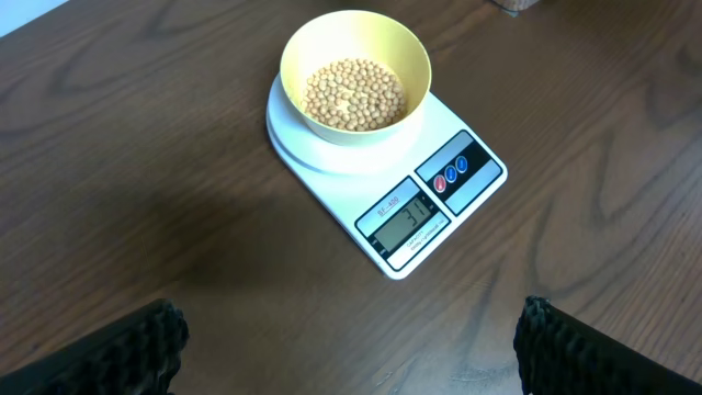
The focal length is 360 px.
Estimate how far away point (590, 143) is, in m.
0.358
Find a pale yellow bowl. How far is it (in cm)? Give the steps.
Position in the image: (354, 34)
Endpoints: (281, 78), (430, 78)
Apparent size = 430 - 281 = 149 px
Real size ≈ 11.8 cm
Depth = focal length · real size / apparent size = 360 · 11.8 / 149 = 28.5 cm
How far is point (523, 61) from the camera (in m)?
0.392
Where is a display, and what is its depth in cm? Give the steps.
Position in the image: (410, 217)
Endpoints: (381, 243), (423, 205)
Apparent size = √((423 - 381)² + (243 - 205)²) = 57 px
Real size ≈ 4.9 cm
Depth = focal length · real size / apparent size = 360 · 4.9 / 57 = 30.9 cm
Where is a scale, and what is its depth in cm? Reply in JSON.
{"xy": [400, 188], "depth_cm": 31.0}
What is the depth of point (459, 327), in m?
0.291
